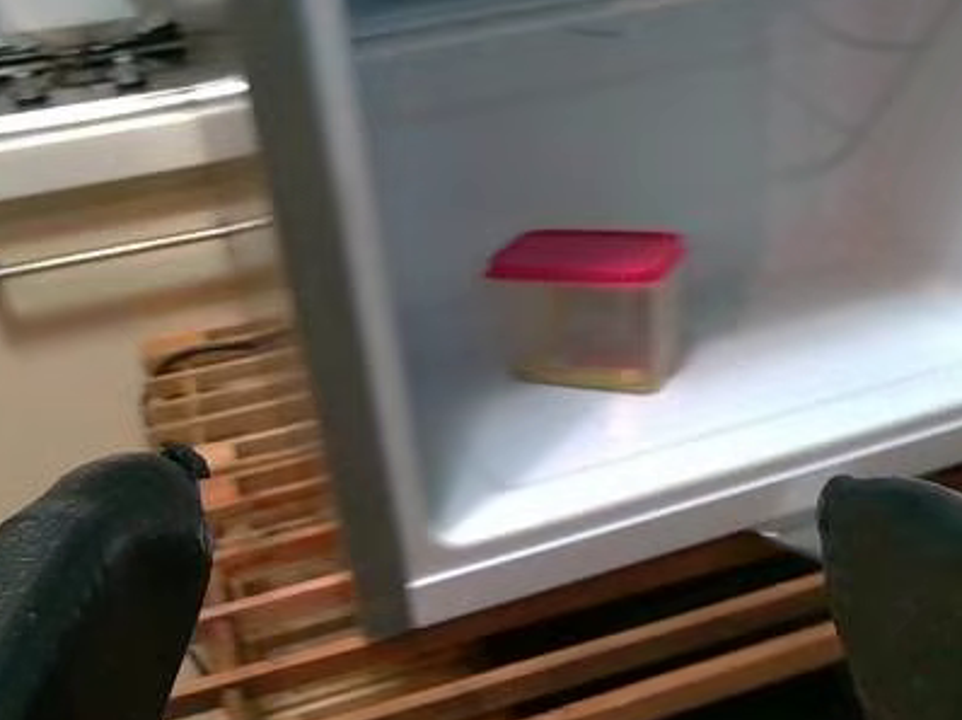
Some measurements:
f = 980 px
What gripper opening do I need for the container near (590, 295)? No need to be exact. 9 cm
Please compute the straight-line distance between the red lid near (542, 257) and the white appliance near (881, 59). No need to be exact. 25 cm
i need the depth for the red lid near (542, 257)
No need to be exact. 51 cm
